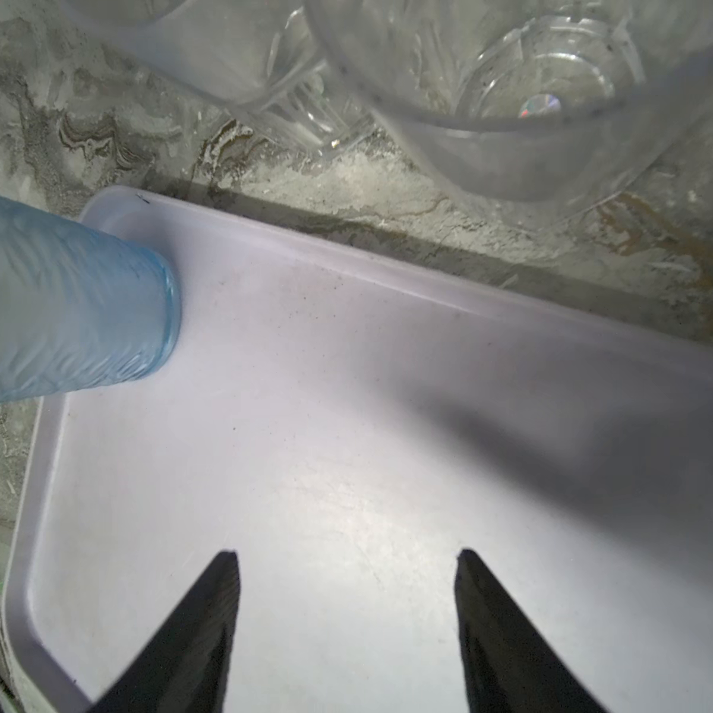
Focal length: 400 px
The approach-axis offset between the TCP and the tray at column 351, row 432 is 2.7 inches.
